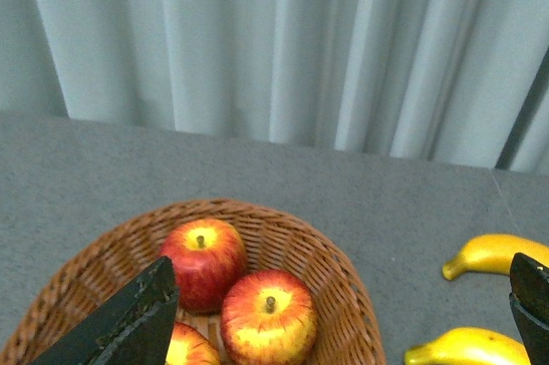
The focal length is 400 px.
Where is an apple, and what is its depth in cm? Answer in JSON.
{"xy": [269, 313], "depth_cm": 27.5}
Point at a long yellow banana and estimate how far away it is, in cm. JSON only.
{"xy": [485, 355], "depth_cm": 31.2}
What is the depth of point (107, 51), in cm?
54.9
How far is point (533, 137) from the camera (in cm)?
56.4
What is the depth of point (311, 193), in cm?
50.6
